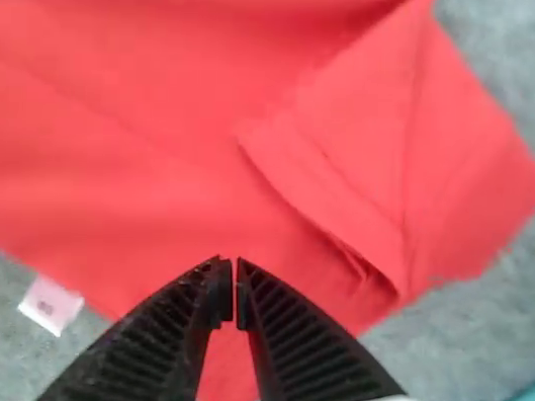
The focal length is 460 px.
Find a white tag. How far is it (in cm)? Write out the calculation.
Position in the image: (48, 304)
Endpoints: (27, 288), (73, 320)
Size in the image = √((73 - 27)² + (320 - 288)²) = 56 px
Real size ≈ 2.2 cm
Depth = focal length · real size / size in the image = 460 · 2.2 / 56 = 18.1 cm
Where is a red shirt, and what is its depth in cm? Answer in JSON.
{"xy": [194, 125], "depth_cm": 15.9}
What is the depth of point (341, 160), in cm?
16.1
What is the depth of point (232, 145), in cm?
16.1
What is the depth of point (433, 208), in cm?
16.6
